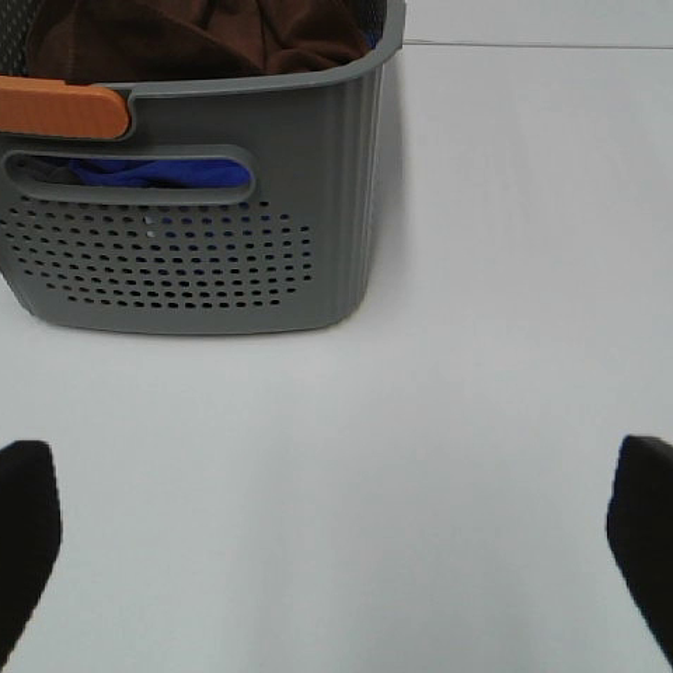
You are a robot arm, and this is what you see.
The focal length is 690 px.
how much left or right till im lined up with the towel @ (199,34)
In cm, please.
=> Best guess: 8.0 cm to the left.
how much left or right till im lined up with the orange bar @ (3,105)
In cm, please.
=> Best guess: 14.1 cm to the left.
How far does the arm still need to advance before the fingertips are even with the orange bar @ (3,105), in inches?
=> 8.4 in in the pointing direction.
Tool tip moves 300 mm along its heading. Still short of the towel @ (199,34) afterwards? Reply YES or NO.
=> YES.
